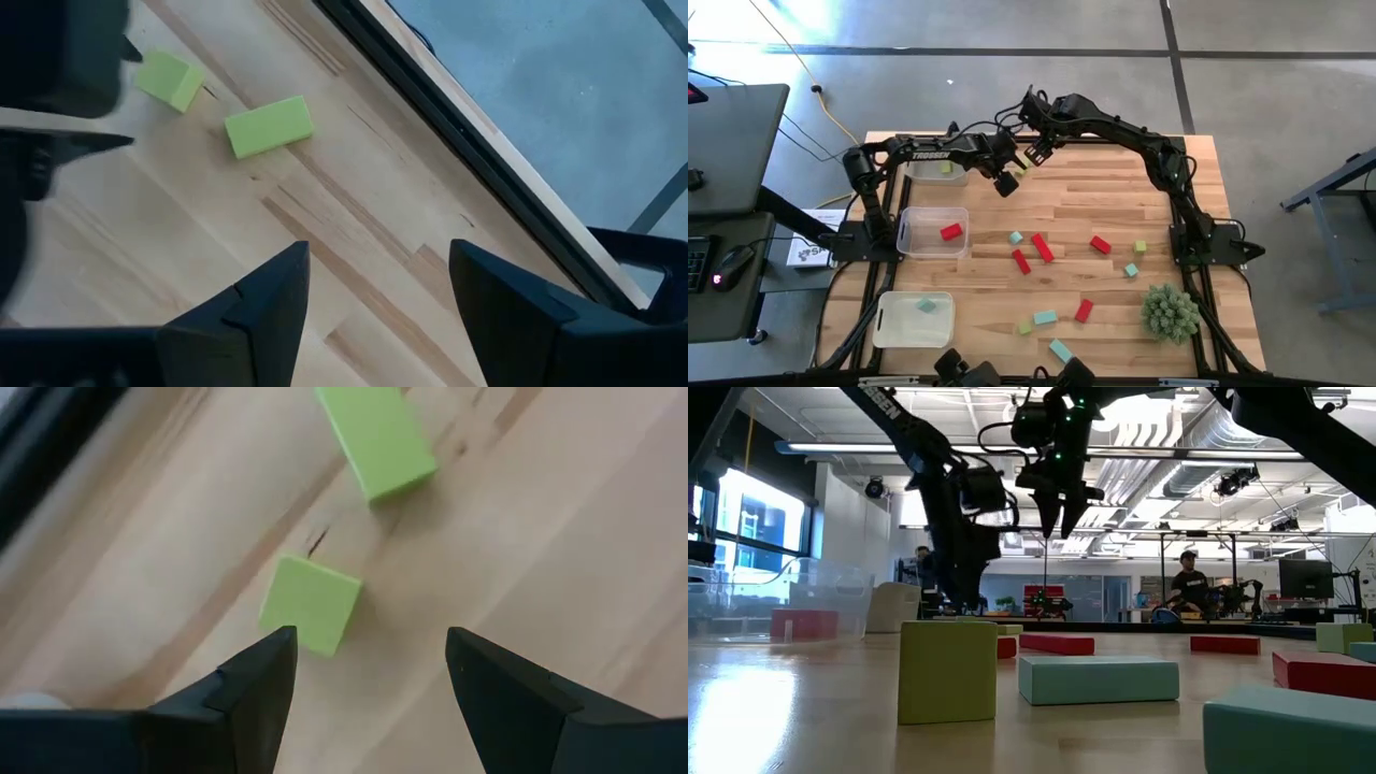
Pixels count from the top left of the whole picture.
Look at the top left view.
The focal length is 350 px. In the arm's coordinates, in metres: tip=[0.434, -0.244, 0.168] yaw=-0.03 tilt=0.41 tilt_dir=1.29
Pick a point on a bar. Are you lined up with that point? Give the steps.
Bar: pixel (269, 127)
Going straight down, the gripper lands at: (340, 226)
Offset right in the image ≈ -0.054 m
Offset up in the image ≈ 0.074 m
Image right, in the arm's axes = (cos(yaw), sin(yaw)) = (cos(-0.03), sin(-0.03)) = (1.000, -0.030)
Image up, in the arm's axes = (-sin(yaw), cos(yaw)) = (0.030, 1.000)
Move = offset right · image right + offset up · image up = -0.054 · (1.000, -0.030) + 0.074 · (0.030, 1.000) = (-0.052, 0.076) m
New position = tip + move = (0.434, -0.244) + (-0.052, 0.076) = (0.382, -0.168) m
Distance to move = √((-0.052)² + 0.076²) = 0.092 m
Lined up (within 0.02 m)? 0.092 ≥ 0.02, so no
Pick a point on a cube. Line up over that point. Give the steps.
Cube: pixel (170, 79)
Going straight down, the gripper lands at: (340, 226)
Offset right in the image ≈ -0.118 m
Offset up in the image ≈ 0.102 m
Image right, in the arm's axes = (cos(yaw), sin(yaw)) = (cos(-0.03), sin(-0.03)) = (1.000, -0.030)
Image up, in the arm's axes = (-sin(yaw), cos(yaw)) = (0.030, 1.000)
Move = offset right · image right + offset up · image up = -0.118 · (1.000, -0.030) + 0.102 · (0.030, 1.000) = (-0.115, 0.106) m
New position = tip + move = (0.434, -0.244) + (-0.115, 0.106) = (0.319, -0.138) m
Distance to move = √((-0.115)² + 0.106²) = 0.156 m
Already lined up (within 0.02 m)? 0.156 ≥ 0.02, so no
